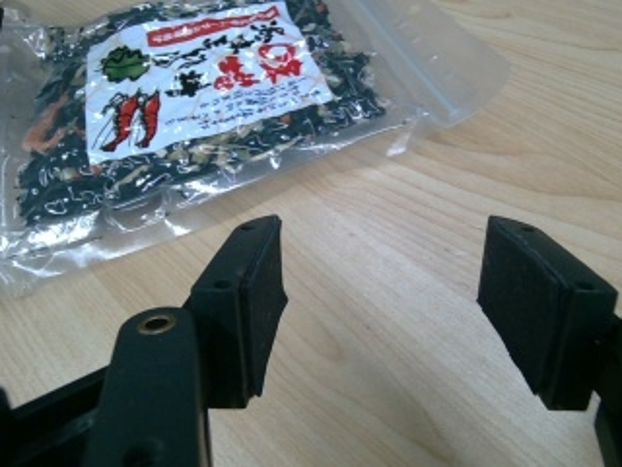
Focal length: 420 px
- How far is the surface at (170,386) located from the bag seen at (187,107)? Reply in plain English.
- About 7.1 in apart.
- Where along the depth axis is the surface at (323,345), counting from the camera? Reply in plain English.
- Approximately 6.0 in.
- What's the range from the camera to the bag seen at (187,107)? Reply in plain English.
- 8.4 in or so.
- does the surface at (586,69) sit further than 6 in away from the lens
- yes
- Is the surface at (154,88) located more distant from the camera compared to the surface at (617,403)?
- yes
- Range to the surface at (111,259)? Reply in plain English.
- The camera is 7.5 in from the surface at (111,259).
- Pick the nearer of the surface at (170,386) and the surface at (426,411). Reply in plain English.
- The surface at (170,386) is closer to the camera.
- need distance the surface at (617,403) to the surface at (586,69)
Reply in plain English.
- Just about 8.4 in.
